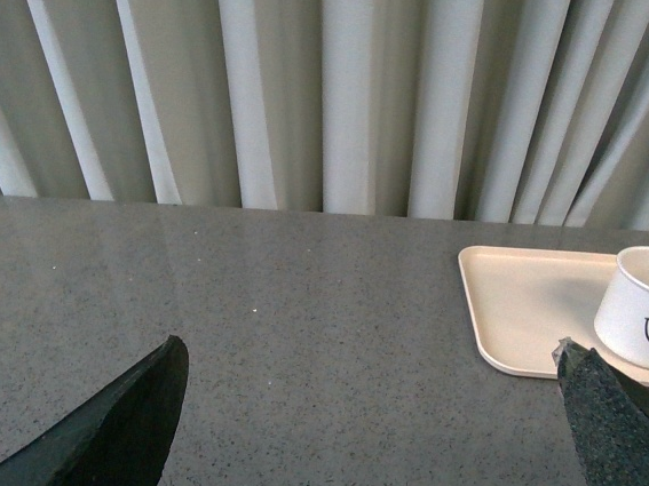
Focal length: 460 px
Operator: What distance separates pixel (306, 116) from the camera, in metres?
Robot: About 0.662 m
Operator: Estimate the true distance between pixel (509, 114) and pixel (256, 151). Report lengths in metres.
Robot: About 0.349 m
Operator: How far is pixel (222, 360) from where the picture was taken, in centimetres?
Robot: About 42.8 cm
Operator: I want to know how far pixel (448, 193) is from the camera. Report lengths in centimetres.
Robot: About 67.9 cm
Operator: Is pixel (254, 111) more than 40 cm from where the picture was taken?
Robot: Yes
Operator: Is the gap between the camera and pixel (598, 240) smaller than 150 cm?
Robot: Yes
